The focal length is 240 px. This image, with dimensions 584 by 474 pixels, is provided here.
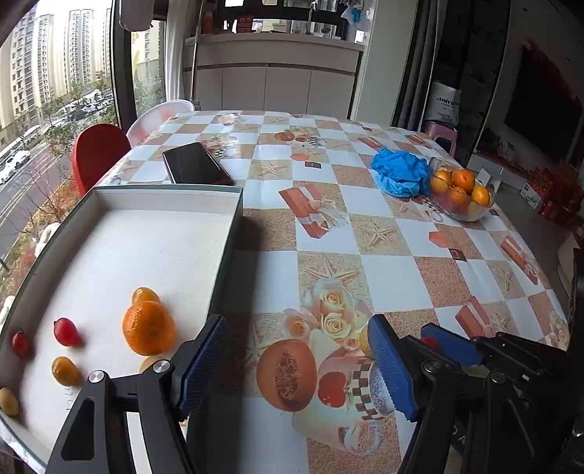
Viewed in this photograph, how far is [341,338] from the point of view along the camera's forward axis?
0.553ft

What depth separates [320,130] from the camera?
0.510 m

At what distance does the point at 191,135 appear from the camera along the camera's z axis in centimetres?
44.3

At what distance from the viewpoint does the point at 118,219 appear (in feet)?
0.781

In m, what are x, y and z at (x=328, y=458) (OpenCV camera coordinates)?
(0.022, 0.136, 0.102)

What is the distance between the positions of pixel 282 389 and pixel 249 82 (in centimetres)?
165.6

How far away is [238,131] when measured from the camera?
1.535ft

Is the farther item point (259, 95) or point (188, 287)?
point (259, 95)

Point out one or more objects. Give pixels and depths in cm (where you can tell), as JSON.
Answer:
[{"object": "red chair", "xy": [98, 150]}, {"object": "dark television", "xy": [547, 110]}, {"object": "table", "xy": [326, 236], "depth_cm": 24.9}, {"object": "tall window", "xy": [51, 84]}]

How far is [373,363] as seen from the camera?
15.4 centimetres

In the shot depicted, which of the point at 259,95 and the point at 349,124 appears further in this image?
the point at 259,95

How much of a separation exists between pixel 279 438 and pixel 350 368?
2.77 inches

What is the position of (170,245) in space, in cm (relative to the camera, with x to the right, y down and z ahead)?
(-11.9, 0.6, 21.7)

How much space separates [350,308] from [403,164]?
0.846ft

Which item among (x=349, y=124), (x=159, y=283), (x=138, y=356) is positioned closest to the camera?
(x=138, y=356)

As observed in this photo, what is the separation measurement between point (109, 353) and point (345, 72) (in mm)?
1717

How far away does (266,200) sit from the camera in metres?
0.288

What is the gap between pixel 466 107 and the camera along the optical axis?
5.063 feet
